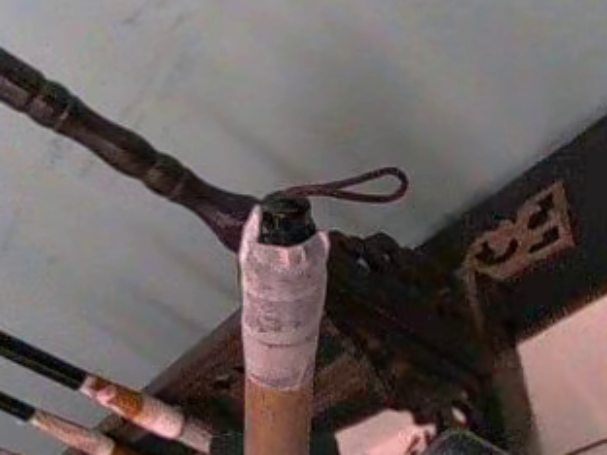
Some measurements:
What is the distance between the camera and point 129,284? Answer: Approximately 45.4cm.
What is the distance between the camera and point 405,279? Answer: Approximately 29.3cm.
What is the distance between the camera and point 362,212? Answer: Approximately 40.0cm.
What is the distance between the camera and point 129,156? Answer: Approximately 22.6cm.
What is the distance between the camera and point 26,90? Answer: Approximately 21.1cm.
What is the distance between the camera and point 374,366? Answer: Approximately 24.9cm.
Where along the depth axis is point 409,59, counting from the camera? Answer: Approximately 33.1cm.
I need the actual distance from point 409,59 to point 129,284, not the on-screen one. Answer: Approximately 22.1cm.
